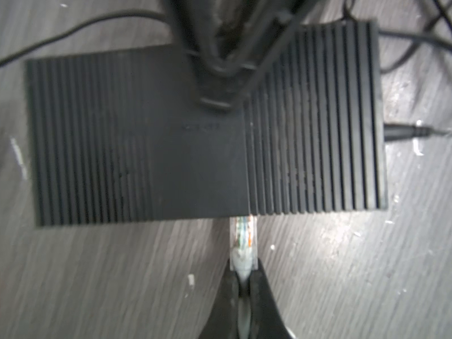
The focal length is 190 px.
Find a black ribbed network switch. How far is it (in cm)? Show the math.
Pixel: (138, 156)
Edge pixels: (30, 135), (382, 114)
Apparent span = sqrt((382 - 30)^2 + (135 - 114)^2) = 353 px
Actual span ≈ 14.7 cm
Distance from the camera = focal length * actual span / apparent span = 190 * 14.7 / 353 = 7.9 cm
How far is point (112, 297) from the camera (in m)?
0.106
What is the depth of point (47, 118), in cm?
8.2
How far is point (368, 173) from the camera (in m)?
0.073
